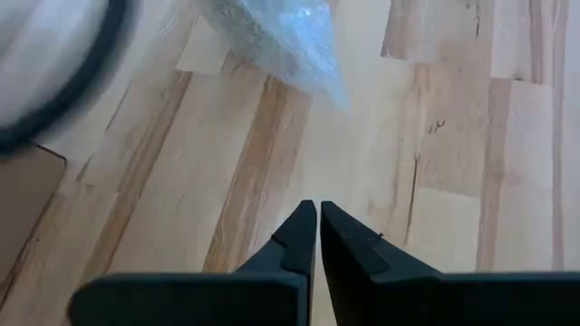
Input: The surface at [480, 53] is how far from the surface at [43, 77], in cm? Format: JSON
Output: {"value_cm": 40}
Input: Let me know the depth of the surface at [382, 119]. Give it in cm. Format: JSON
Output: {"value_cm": 23}
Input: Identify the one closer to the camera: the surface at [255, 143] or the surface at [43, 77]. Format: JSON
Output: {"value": "surface at [255, 143]"}
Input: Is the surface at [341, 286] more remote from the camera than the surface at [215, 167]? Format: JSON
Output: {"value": false}
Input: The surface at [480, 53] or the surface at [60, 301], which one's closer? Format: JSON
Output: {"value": "surface at [60, 301]"}
